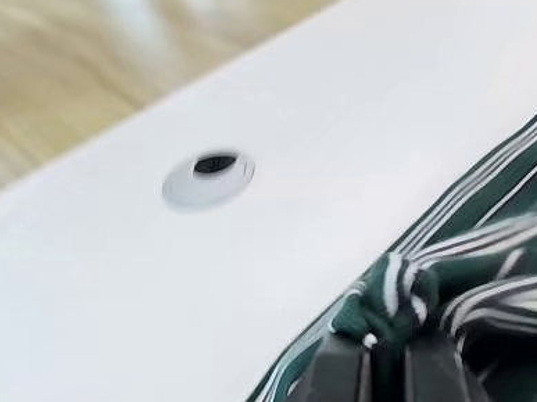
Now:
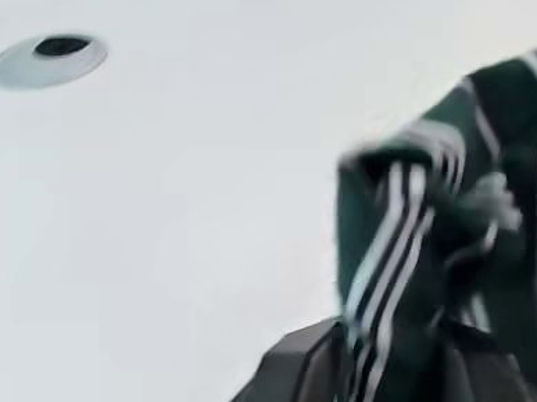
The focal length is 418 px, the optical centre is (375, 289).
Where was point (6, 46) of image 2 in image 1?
[168, 170]
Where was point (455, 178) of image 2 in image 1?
moved
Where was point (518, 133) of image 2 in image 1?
moved
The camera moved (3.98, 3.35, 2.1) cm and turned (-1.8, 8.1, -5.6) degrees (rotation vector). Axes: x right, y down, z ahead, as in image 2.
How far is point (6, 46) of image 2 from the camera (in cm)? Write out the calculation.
Match in image 1: (168, 170)
Lens distortion: small
With the camera's turn undone = (168, 170) rotated by (1.8, -8.1, 5.6) degrees = (101, 120)
Disparity in x = 101 - 6 = 95 px
Pixels from centre = 101 - 375 = -274 px
Depth = (focal length * move right - pixels from centre * move ahead) / disparity = (418 * 3.98 - (-274) * 2.1) / 95 = (1663.64 - (-575.4)) / 95 = 2239.04 / 95 = 23.6 cm
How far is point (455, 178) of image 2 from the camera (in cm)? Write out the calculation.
Match in image 1: it moved, so can't triangulate
Estimated depth ~ 8.7 cm
